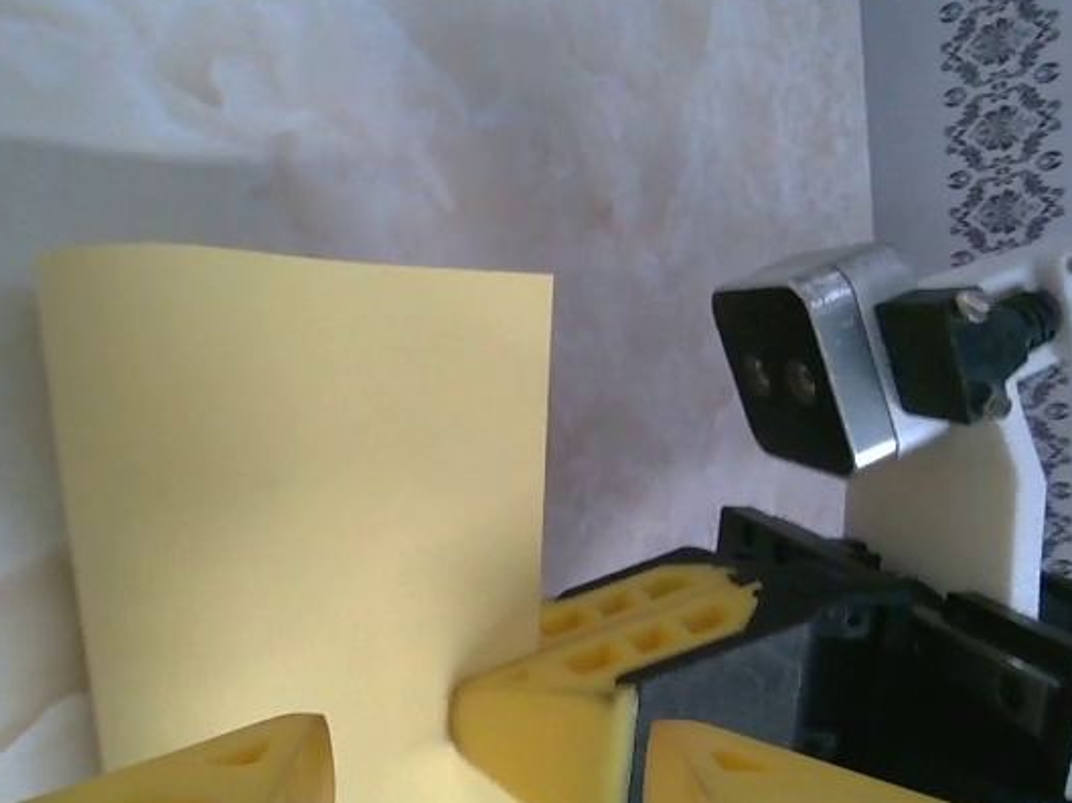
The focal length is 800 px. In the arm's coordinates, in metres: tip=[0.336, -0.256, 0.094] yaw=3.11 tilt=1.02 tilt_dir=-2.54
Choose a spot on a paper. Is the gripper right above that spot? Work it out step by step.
Paper: at (294, 520)
Where the gripper would land: (204, 693)
Error right in the image ≈ 0.009 m
Error up in the image ≈ 0.028 m
Image right, in the arm's axes = (cos(yaw), sin(yaw)) = (cos(3.11), sin(3.11)) = (-1.000, 0.032)
Image up, in the arm's axes = (-sin(yaw), cos(yaw)) = (-0.032, -1.000)
Move = error right × image right + error up × image up = 0.009 × (-1.000, 0.032) + 0.028 × (-0.032, -1.000) = (-0.010, -0.028) m
Goal = tip + move = (0.336, -0.256) + (-0.010, -0.028) = (0.326, -0.284) m
Length of the move = √((-0.010)² + (-0.028)²) = 0.030 m
Lined up (within 0.02 m)? 0.030 ≥ 0.02, so no
